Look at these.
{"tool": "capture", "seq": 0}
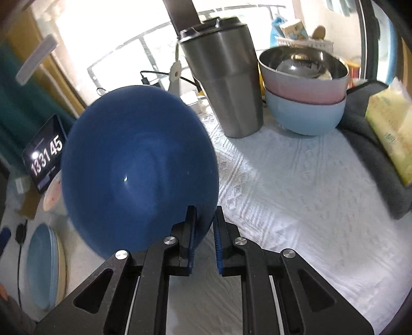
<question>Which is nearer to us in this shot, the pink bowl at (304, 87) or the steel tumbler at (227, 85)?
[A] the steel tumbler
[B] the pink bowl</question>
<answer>B</answer>
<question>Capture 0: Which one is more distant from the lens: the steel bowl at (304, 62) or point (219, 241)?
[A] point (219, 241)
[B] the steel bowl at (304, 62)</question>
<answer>B</answer>
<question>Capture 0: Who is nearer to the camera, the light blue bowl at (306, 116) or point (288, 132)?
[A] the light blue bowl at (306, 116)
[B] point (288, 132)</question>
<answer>A</answer>
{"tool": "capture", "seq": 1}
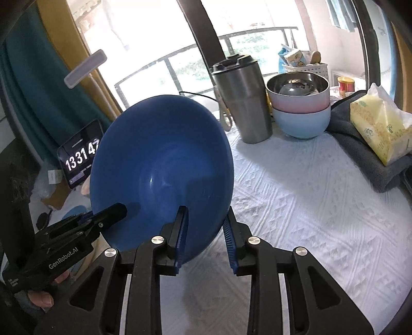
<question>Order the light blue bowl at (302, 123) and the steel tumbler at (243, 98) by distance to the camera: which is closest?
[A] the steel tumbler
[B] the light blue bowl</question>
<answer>B</answer>
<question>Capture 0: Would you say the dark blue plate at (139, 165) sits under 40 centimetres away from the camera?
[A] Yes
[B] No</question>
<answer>A</answer>
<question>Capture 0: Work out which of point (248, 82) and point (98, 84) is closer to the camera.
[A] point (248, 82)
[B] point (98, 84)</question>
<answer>A</answer>
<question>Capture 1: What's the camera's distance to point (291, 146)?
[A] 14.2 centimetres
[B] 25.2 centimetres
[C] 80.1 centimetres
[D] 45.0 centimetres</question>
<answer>B</answer>
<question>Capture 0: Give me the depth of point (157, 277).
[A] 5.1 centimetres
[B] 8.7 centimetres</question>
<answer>A</answer>
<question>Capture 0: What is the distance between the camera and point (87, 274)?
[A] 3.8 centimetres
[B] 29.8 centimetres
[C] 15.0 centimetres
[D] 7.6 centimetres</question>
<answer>C</answer>
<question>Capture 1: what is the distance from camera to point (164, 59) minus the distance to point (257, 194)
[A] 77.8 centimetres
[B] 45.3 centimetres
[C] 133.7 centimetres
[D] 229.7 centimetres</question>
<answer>C</answer>
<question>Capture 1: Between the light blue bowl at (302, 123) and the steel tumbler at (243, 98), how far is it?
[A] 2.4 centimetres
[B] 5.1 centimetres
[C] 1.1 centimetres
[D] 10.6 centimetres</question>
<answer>D</answer>
